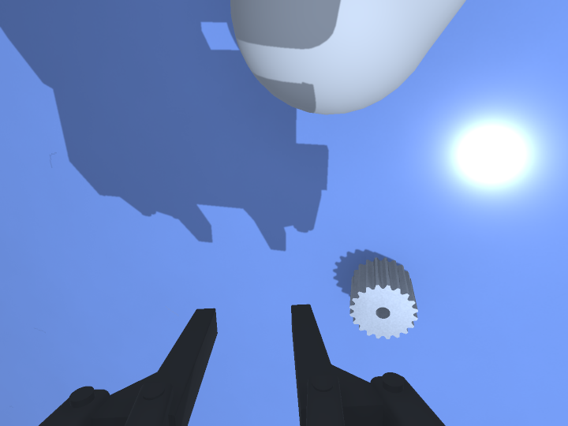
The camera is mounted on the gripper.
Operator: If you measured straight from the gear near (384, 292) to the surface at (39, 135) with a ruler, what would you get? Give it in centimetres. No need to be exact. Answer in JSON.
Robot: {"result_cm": 18}
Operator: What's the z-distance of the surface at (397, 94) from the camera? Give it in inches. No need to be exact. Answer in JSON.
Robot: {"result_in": 5}
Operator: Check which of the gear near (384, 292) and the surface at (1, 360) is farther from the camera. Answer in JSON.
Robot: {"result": "surface at (1, 360)"}
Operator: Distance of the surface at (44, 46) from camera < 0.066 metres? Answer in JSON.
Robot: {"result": false}
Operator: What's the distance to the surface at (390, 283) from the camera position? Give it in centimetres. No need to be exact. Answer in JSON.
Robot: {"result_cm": 13}
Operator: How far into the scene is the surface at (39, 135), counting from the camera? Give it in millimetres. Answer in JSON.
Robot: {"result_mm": 164}
